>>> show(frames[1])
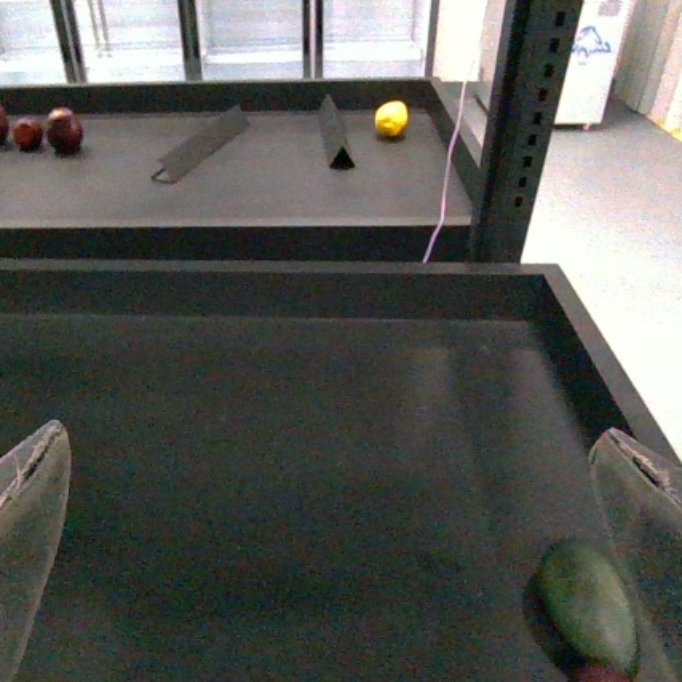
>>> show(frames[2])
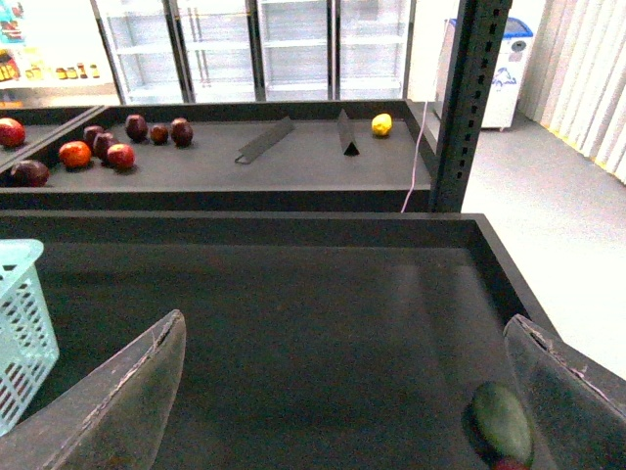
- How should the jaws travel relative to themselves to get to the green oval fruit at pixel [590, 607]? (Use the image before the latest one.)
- right 20.6 cm, then down 32.8 cm, then forward 19.7 cm
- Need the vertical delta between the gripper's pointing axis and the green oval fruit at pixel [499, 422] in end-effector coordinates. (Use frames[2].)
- down 32.9 cm
